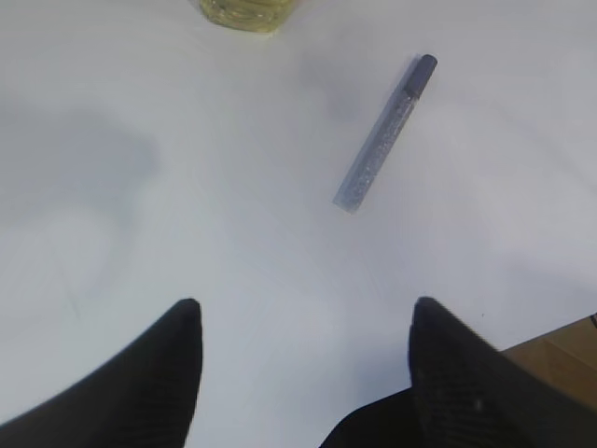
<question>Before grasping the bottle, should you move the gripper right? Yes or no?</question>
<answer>No</answer>
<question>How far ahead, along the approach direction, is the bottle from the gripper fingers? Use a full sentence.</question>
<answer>For the fingertips to be even with the bottle, the arm must advance 24.0 cm.</answer>
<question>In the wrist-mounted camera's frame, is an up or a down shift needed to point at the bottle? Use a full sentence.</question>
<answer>The gripper, to aim squarely at the bottle, must move in the image up.</answer>
